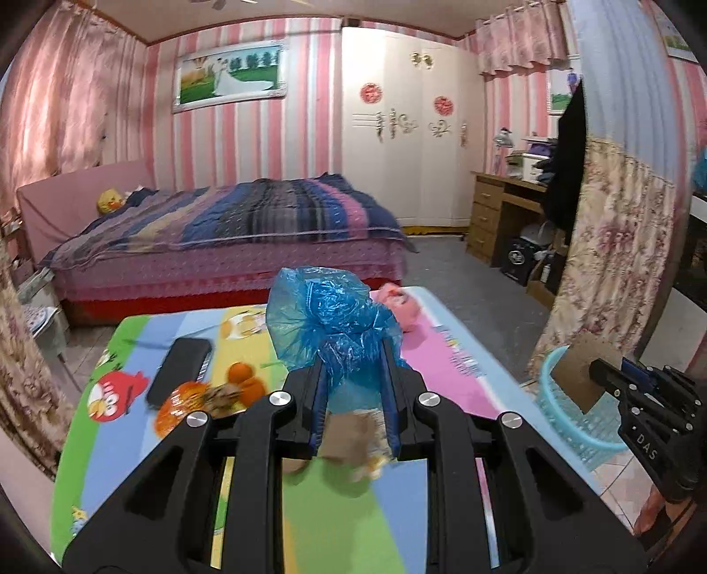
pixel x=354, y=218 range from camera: 46 inches
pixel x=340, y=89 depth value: 83 inches
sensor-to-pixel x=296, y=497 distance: 8 inches
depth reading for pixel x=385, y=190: 98 inches
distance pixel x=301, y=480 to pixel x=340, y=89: 109 inches
